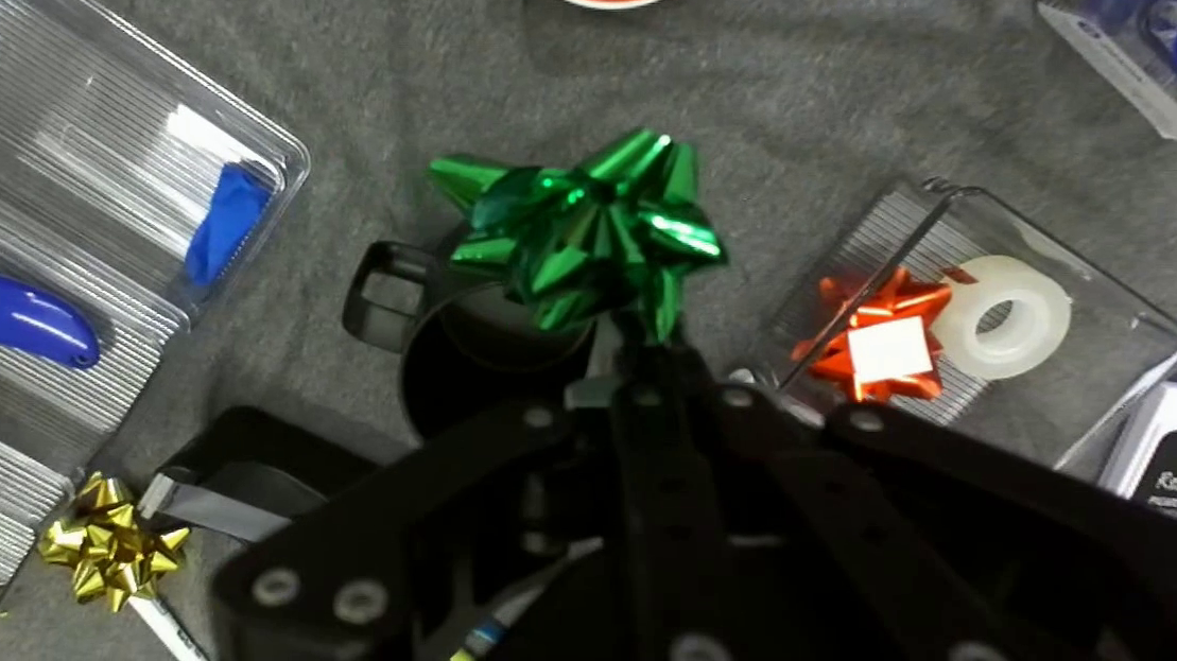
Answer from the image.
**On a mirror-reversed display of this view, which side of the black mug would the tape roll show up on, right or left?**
left

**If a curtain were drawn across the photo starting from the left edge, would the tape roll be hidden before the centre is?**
no

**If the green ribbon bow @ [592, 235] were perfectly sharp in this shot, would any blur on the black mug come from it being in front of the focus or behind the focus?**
behind the focus

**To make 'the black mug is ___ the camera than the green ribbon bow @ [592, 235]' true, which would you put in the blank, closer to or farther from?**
farther from

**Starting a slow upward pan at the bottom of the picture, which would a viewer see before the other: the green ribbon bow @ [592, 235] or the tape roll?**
the tape roll

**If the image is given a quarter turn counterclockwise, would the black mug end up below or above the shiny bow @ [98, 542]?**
above

